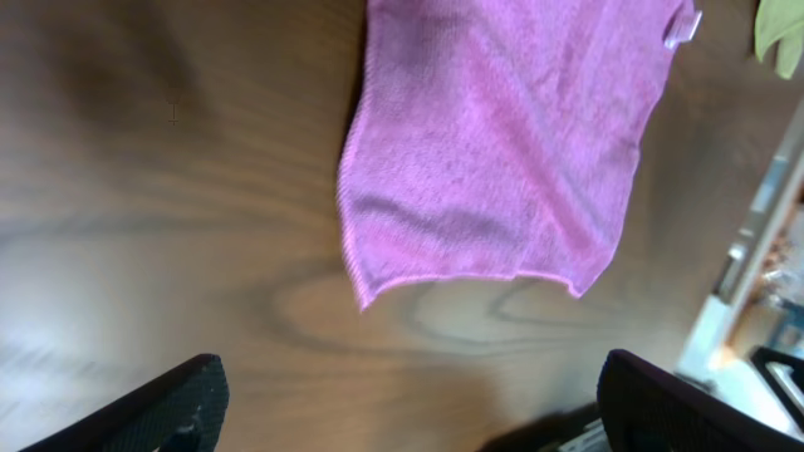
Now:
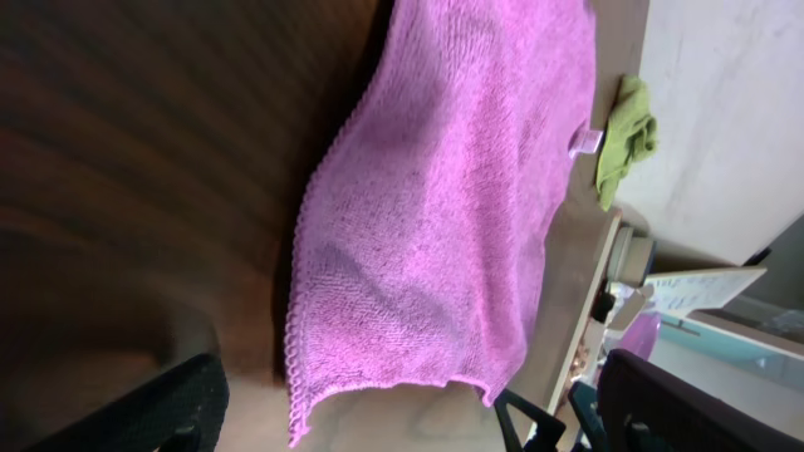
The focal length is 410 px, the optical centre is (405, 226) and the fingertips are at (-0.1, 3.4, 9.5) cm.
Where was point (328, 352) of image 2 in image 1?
[388, 257]
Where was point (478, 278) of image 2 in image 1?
[537, 192]
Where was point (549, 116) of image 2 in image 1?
[598, 28]
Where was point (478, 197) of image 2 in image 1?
[506, 132]
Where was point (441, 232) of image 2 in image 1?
[476, 166]
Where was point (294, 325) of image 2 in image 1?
[349, 243]
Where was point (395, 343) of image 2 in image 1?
[434, 249]
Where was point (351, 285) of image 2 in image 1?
[384, 217]
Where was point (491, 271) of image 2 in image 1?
[544, 186]
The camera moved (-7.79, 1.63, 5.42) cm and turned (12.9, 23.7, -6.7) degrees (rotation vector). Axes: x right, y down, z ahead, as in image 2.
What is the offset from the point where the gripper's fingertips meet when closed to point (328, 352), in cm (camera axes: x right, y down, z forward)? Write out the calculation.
In image 1: (388, 257)
Lens distortion: small
Corrected for the turn = (388, 257) rotated by (-12.9, -23.7, 6.7) degrees = (188, 350)
Parallax in x = 188 - 328 = -140 px
Pixels from centre = 188 - 405 = -217 px
Depth = (focal length * move right - pixels from centre * move ahead) / parallax = (410 * (-7.79) - (-217) * 5.42) / (-140) = (-3193.9 - (-1176.14)) / (-140) = -2017.76 / (-140) = 14.4 cm
Right of the camera = (x - centre x) * depth / focal length = (328 - 405) * 14.4 / 410 = -2.7 cm
Down from the camera = (y - centre y) * depth / focal length = (352 - 226) * 14.4 / 410 = 4.4 cm
From the fingertips = (right, down, depth) - fingertips = (-2.7, 4.4, 14.4) - (-0.1, 3.4, 9.5) = (-2.6, 1.0, 4.9) cm
Between the fingers? no
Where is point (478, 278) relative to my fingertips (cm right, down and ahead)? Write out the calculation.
In image 1: (537, 192)
Lens distortion: small
Corrected for the turn = (537, 192) rotated by (-12.9, -23.7, 6.7) degrees = (361, 291)
Parallax in x = 361 - 478 = -117 px
Pixels from centre = 361 - 405 = -44 px
Depth = (focal length * move right - pixels from centre * move ahead) / parallax = (410 * (-7.79) - (-44) * 5.42) / (-117) = (-3193.9 - (-238.48)) / (-117) = -2955.42 / (-117) = 25.3 cm
Right of the camera = (x - centre x) * depth / focal length = (478 - 405) * 25.3 / 410 = 4.5 cm
Down from the camera = (y - centre y) * depth / focal length = (278 - 226) * 25.3 / 410 = 3.2 cm
From the fingertips = (right, down, depth) - fingertips = (4.5, 3.2, 25.3) - (-0.1, 3.4, 9.5) = (4.6, -0.2, 15.8) cm
Between the fingers? no
